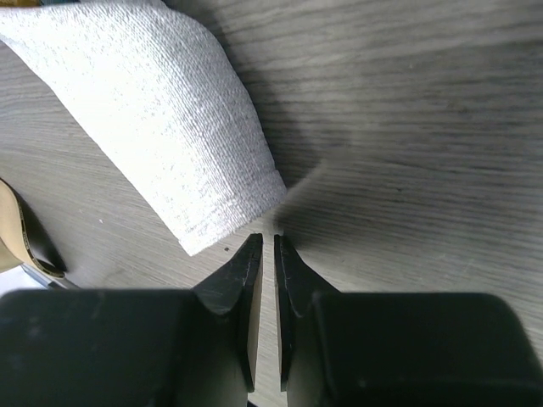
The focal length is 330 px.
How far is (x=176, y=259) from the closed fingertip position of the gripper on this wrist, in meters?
0.107

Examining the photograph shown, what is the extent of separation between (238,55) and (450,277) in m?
0.104

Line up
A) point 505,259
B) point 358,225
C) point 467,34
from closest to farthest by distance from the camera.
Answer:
point 467,34 → point 505,259 → point 358,225

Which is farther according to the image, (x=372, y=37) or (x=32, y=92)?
(x=32, y=92)

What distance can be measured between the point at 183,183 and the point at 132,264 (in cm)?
20.3

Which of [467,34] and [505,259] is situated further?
[505,259]

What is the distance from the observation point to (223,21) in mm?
110

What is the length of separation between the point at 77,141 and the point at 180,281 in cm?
12.3

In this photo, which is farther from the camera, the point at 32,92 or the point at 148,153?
the point at 32,92

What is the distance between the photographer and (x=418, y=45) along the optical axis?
81 mm

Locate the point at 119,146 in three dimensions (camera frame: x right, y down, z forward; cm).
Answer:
(-6.6, -2.5, 14.2)

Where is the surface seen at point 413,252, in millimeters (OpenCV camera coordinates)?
(49, 17, 114)

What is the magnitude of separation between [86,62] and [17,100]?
180 millimetres

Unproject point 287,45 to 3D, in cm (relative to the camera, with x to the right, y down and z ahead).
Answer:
(0.4, -4.9, 10.2)

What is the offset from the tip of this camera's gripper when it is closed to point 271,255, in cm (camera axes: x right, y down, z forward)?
(0.2, 0.8, 1.4)

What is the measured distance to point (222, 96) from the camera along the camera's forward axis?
10.9cm

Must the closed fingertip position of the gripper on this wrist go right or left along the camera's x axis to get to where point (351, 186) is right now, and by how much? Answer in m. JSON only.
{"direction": "right", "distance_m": 0.030}

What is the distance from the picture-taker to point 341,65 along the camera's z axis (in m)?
0.095

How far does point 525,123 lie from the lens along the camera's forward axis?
77mm

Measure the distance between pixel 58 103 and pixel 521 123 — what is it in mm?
245

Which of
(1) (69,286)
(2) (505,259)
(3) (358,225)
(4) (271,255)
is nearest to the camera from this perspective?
(2) (505,259)

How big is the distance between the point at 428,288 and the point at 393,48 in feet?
0.269

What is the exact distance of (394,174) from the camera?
0.103 m

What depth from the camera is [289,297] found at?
79mm

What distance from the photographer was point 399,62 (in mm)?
86

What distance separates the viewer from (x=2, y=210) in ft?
1.351

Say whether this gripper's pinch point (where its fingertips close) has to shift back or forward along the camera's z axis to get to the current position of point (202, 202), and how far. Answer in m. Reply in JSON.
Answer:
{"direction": "back", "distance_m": 0.030}
